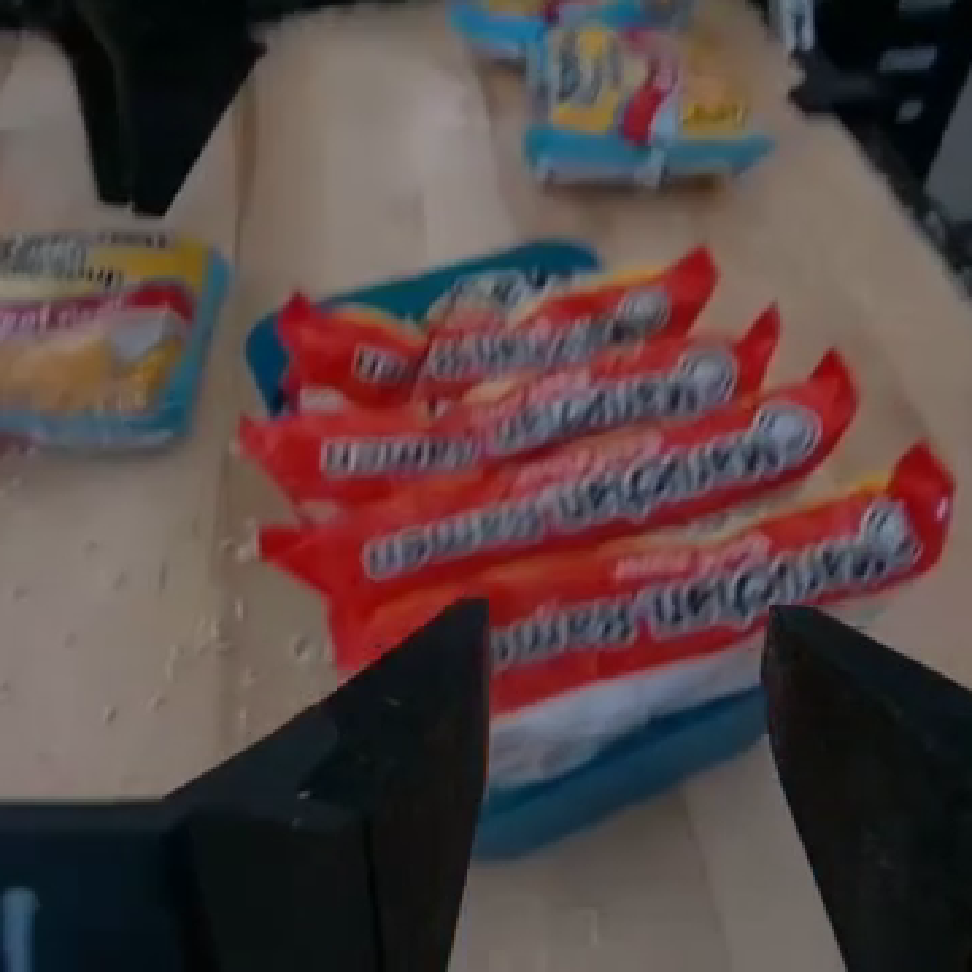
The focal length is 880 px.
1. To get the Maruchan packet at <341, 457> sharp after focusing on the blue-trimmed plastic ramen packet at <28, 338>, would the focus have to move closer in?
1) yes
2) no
1) yes
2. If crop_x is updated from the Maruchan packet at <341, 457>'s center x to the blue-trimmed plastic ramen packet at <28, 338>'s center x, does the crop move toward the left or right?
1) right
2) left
2) left
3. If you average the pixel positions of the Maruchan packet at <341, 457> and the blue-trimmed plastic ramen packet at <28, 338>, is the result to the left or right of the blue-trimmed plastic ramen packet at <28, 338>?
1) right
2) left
1) right
